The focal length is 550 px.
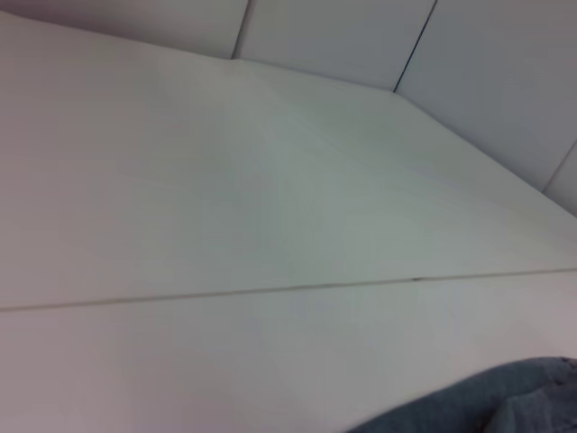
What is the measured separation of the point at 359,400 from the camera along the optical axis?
0.354 meters

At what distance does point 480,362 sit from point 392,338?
77 millimetres

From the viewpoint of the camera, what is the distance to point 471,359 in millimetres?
438

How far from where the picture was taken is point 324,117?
85.4 centimetres

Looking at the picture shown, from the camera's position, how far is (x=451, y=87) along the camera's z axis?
1082mm

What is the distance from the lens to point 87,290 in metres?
0.352

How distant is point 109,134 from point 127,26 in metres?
0.370

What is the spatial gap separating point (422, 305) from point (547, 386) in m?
0.113

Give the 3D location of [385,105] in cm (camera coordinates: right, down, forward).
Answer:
(19.8, -22.0, 106.2)

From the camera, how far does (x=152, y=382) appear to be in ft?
1.011

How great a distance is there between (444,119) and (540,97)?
198 mm

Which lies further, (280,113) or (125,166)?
(280,113)

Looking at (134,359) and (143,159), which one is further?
(143,159)

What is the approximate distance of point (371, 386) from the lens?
0.370m

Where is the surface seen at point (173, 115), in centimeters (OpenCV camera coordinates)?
(-12.8, -12.3, 64.7)

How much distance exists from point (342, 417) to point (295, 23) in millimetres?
794

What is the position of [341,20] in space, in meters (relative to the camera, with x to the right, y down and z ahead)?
(0.108, -0.367, 1.017)

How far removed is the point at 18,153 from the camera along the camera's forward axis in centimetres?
45.9

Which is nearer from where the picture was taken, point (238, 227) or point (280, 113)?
point (238, 227)

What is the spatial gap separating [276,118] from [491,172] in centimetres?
39.5

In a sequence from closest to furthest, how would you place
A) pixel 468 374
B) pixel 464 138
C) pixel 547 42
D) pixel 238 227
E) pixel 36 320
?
pixel 36 320, pixel 468 374, pixel 238 227, pixel 547 42, pixel 464 138

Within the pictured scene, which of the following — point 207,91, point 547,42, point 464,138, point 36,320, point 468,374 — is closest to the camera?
point 36,320

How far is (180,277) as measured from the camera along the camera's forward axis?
15.56 inches
